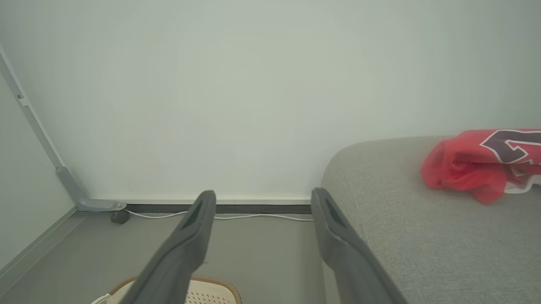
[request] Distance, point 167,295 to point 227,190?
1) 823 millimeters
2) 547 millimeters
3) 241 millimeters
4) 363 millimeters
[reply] 1
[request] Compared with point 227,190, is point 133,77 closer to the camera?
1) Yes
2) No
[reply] 1
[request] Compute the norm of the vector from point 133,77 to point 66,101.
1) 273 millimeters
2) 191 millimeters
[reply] 1
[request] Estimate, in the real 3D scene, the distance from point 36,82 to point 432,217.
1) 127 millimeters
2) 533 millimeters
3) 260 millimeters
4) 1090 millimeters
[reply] 4
